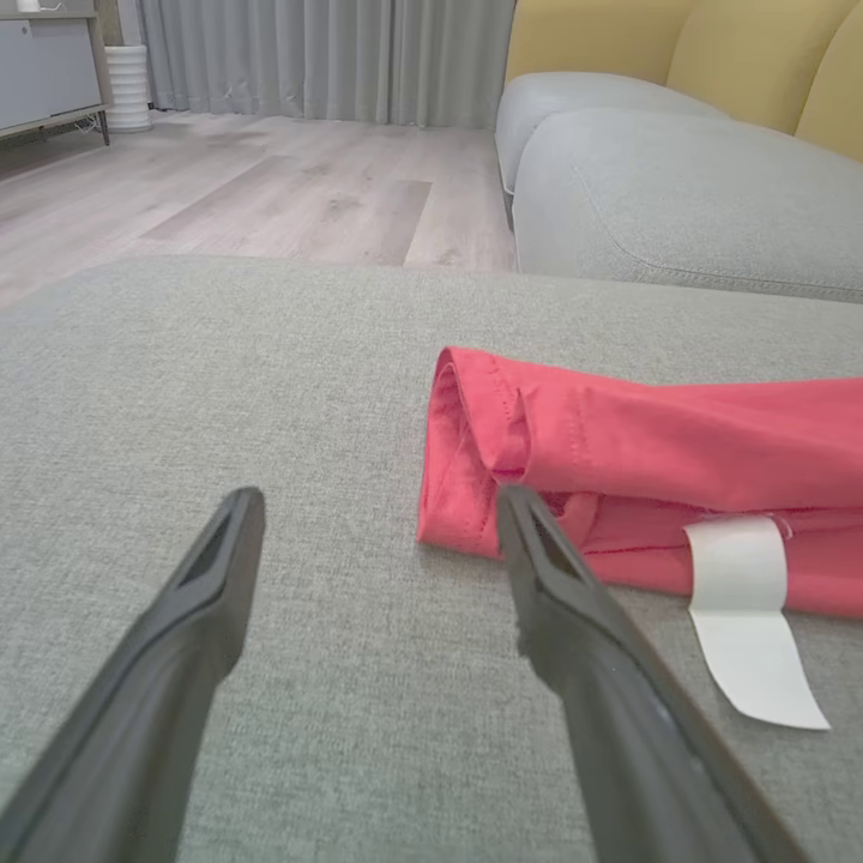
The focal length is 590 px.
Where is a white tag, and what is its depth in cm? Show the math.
Position in the image: (737, 543)
Opposite edges: (721, 520), (772, 721)
Size in pixels = sqrt((772 - 721)^2 + (721 - 520)^2) = 207 px
Physical size ≈ 5.4 cm
Distance from the camera = focal length * physical size / size in pixels = 590 * 5.4 / 207 = 15.4 cm
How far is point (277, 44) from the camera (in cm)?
312.5
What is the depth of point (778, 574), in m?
0.164
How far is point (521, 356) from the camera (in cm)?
27.9
